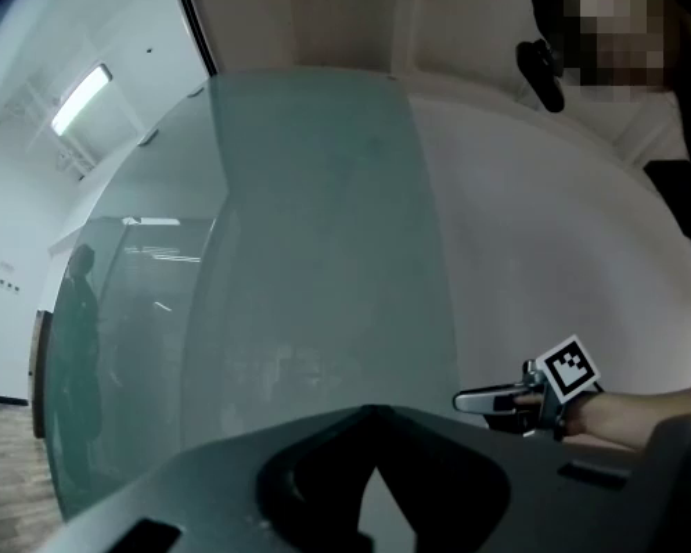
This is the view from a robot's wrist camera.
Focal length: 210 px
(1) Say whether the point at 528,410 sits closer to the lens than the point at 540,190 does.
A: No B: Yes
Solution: B: Yes
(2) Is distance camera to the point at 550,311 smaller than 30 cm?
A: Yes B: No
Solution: B: No
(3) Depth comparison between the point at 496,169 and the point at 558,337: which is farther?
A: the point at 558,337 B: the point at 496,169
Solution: B: the point at 496,169
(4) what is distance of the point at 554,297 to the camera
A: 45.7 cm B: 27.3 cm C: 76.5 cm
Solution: A: 45.7 cm
